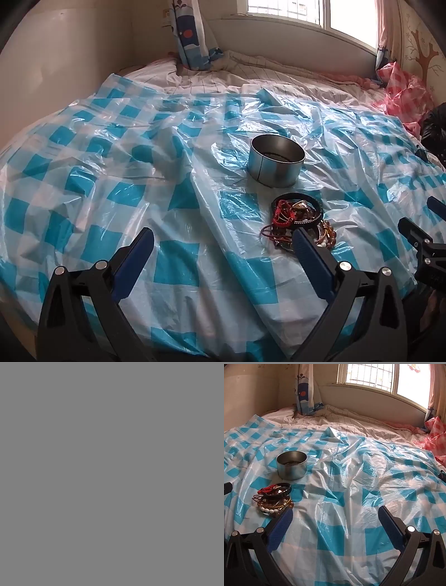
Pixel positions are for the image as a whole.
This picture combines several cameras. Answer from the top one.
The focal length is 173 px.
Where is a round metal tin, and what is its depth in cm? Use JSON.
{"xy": [275, 162], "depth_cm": 25.2}
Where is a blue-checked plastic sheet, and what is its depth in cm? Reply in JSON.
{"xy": [173, 211], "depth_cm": 23.6}
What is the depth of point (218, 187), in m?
0.270
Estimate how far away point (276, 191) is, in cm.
27.4
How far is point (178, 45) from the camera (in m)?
0.722
